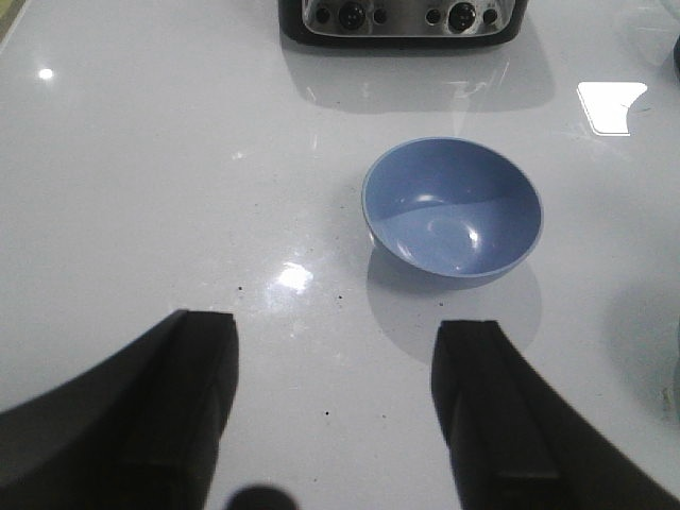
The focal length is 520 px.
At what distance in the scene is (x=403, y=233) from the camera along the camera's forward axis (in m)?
0.43

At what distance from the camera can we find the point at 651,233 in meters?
0.45

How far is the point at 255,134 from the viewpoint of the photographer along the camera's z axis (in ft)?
1.66

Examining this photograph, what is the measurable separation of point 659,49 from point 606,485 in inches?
26.32

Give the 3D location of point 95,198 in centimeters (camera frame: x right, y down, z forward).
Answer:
(-21.3, -2.9, 45.5)

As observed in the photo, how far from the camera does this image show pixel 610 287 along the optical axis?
0.41 m

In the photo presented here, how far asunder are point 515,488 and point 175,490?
4.8 cm

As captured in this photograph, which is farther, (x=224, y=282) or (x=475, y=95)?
(x=475, y=95)

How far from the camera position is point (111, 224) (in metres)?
0.44

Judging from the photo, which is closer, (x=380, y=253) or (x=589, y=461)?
(x=589, y=461)

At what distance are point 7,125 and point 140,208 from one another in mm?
179

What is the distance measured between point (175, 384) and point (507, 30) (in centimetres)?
57.0

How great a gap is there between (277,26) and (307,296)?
14.21 inches

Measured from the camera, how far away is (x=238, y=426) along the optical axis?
13.59 inches

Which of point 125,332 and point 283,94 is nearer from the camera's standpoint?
point 125,332

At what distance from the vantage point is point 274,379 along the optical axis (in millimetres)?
364

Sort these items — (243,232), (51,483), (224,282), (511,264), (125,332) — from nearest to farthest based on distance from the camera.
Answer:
1. (51,483)
2. (511,264)
3. (125,332)
4. (224,282)
5. (243,232)

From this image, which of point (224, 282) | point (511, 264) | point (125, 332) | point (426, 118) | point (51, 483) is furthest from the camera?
point (426, 118)

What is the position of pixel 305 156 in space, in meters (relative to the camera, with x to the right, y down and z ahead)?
(-0.033, -0.070, 0.489)

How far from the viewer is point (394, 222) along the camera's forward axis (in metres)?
0.44

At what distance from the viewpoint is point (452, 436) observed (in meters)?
0.10

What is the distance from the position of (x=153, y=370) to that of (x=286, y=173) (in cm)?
39.3

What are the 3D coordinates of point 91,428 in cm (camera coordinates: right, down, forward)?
(-3.4, 2.7, 7.1)
